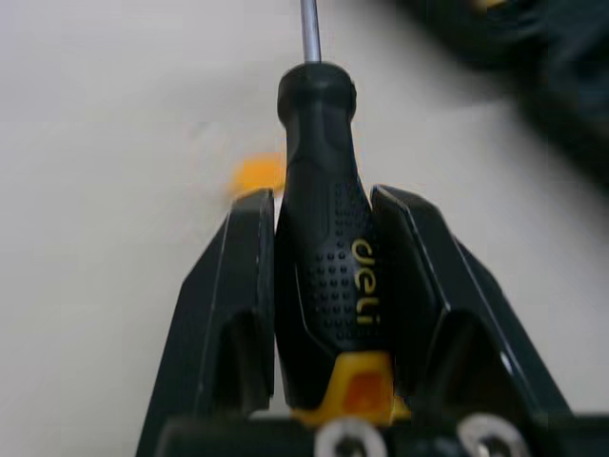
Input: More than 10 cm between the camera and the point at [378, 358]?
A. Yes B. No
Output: B
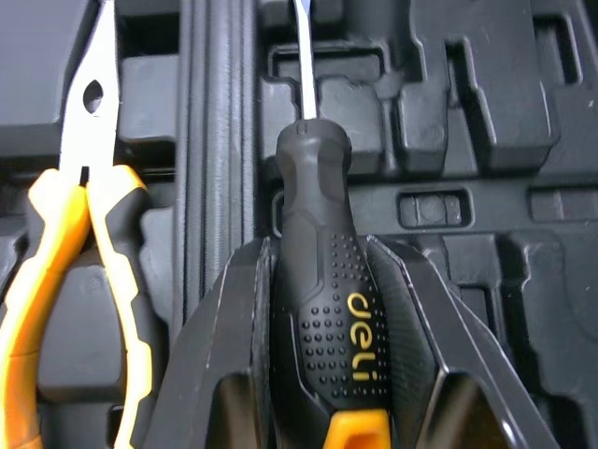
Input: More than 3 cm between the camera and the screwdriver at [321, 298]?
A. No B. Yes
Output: B
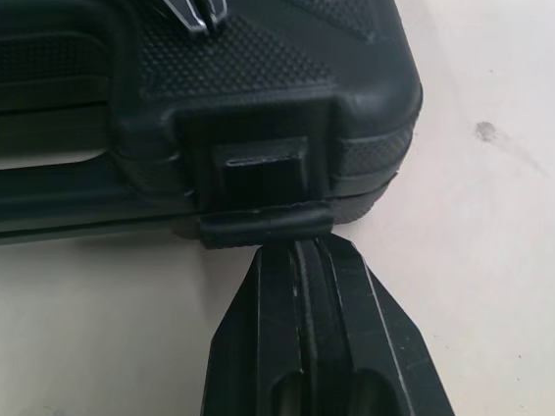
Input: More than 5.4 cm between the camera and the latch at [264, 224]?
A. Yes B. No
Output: A
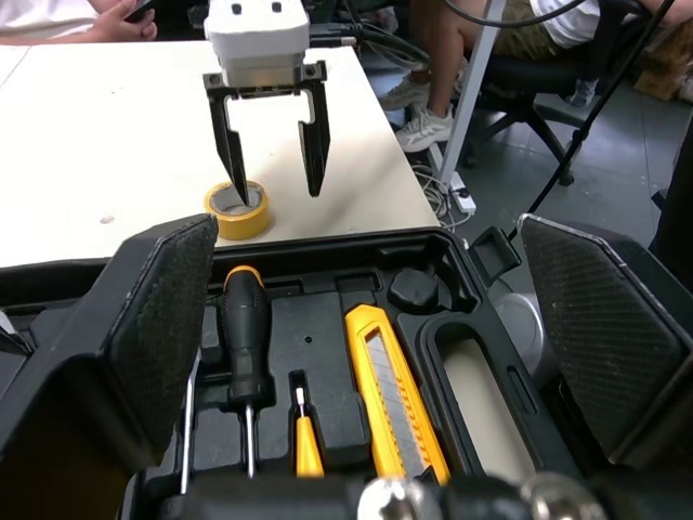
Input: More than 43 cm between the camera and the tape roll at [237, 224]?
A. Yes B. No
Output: B
